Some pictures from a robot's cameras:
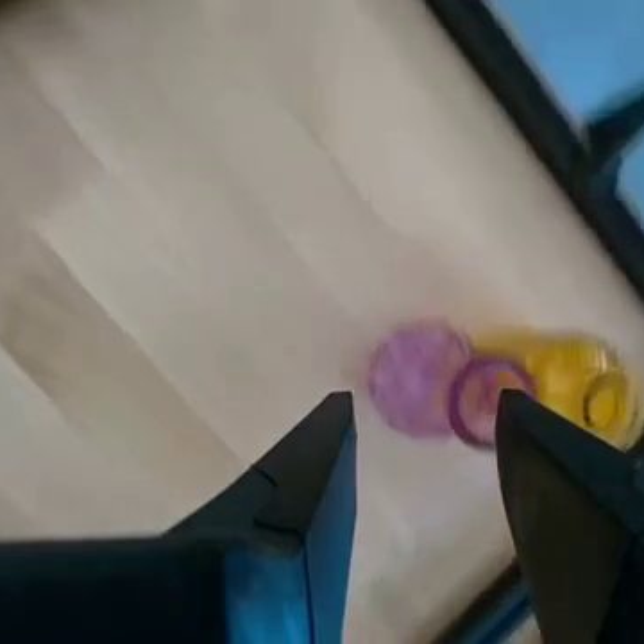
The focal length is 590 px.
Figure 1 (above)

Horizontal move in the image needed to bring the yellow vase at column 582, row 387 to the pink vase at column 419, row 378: left.
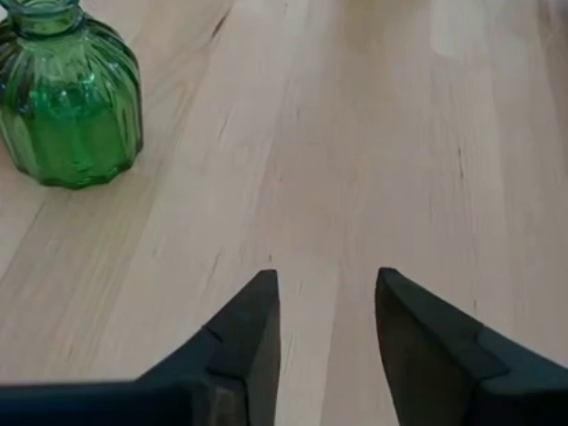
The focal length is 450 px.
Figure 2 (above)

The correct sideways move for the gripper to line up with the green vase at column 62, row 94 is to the left.
